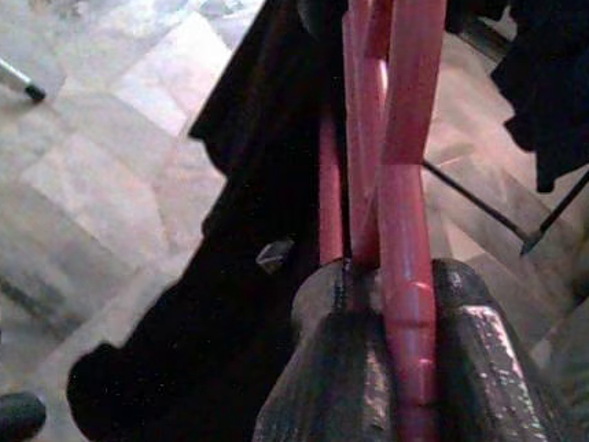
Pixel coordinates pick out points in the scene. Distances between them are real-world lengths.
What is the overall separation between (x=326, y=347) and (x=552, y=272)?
126.4 centimetres

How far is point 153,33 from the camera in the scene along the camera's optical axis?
4.119ft

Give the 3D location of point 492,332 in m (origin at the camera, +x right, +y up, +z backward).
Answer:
(0.023, -0.013, -0.063)

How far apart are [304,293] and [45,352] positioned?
81.9 centimetres

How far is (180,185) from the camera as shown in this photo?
1027mm

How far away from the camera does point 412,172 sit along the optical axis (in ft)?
0.239

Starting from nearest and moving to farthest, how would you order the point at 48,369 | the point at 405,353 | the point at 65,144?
the point at 405,353, the point at 48,369, the point at 65,144

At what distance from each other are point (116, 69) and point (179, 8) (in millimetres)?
274

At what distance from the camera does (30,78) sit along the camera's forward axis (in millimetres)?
1078

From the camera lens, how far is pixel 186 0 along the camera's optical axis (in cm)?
136.1

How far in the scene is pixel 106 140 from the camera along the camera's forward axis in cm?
104.2

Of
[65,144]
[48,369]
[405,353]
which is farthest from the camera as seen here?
[65,144]

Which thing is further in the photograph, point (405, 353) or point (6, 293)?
point (6, 293)

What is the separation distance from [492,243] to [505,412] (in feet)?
3.931

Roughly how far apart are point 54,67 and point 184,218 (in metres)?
0.406

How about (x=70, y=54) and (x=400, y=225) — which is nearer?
(x=400, y=225)

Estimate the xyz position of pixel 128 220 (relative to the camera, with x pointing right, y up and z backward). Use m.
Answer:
(-0.275, 0.000, -0.958)

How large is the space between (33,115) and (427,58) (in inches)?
42.75

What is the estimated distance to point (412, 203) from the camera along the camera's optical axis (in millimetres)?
71

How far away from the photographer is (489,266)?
1.134 meters

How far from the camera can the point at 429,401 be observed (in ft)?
0.202

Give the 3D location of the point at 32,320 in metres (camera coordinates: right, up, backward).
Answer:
(-0.372, -0.143, -0.826)

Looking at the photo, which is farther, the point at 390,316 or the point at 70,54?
the point at 70,54
